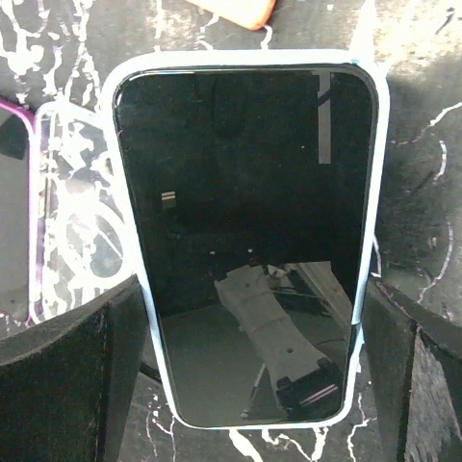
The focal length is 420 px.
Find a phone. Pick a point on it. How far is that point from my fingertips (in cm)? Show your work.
Where the fingertips would meet: at (255, 284), depth ~ 14.9 cm
Phone: at (247, 132), depth ~ 11.3 cm
Ahead = object depth - fingertip depth = 11.3 - 14.9 = -3.6 cm
Right of the fingertips ~ 0.0 cm
Down from the fingertips ~ -4.5 cm
Distance = sqrt(ahead**2 + right**2 + down**2) = sqrt((-3.6)**2 + 0.0**2 + (-4.5)**2) = 5.8 cm
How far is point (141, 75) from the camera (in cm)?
10.2
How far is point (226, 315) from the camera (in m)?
0.141
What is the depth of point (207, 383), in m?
0.155
